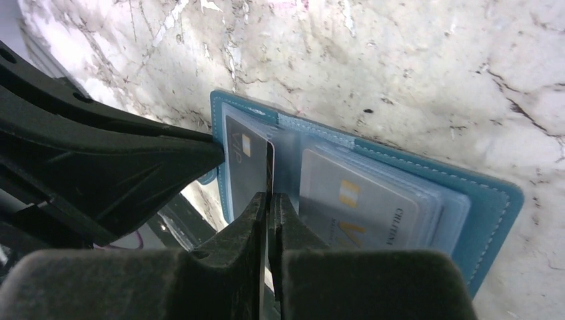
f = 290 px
**Question:** Suppose the black VIP credit card at (250, 148) stays put and the thin credit card at (360, 211) is blown toward it. Would the thin credit card at (360, 211) drift to the right in the photo?
Options: no | yes
**Answer:** no

**Question:** From the viewpoint of someone facing the lens, which side is the black VIP credit card at (250, 148) on when compared to the thin credit card at (360, 211), right or left?
Options: left | right
**Answer:** right

